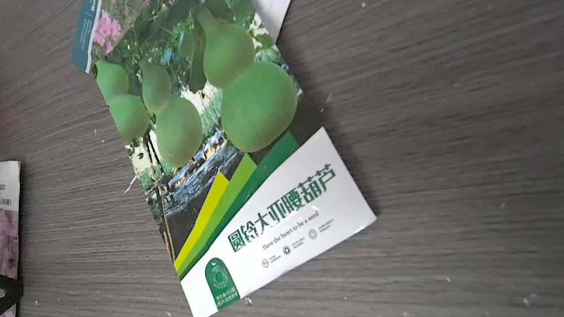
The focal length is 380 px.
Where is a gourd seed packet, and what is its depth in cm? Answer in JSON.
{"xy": [255, 200], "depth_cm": 19.2}
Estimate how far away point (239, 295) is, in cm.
19.9
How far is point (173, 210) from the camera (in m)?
0.226
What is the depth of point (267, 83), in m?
0.184
